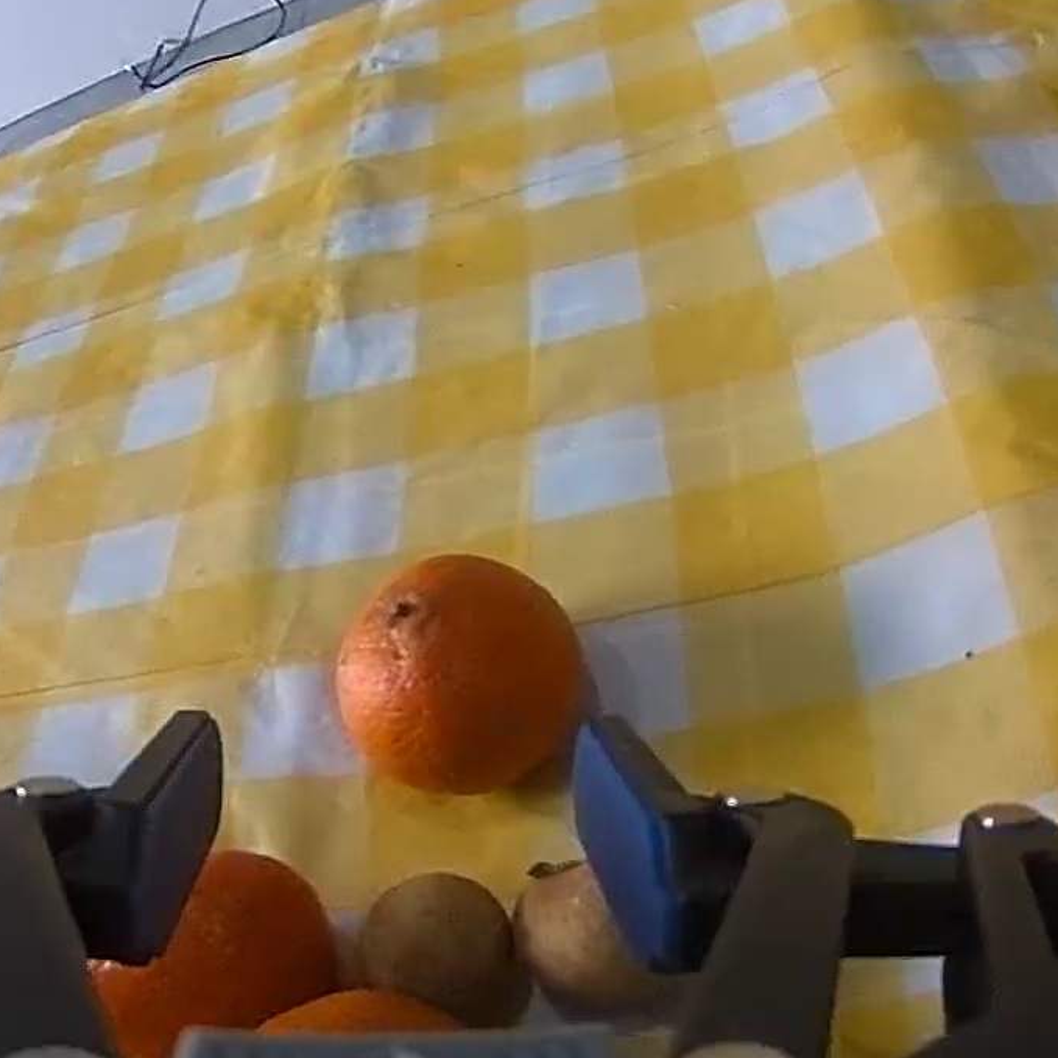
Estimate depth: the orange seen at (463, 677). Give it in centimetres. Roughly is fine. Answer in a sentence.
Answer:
I'd estimate 20 centimetres.
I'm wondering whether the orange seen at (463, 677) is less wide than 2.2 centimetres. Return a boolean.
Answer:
False
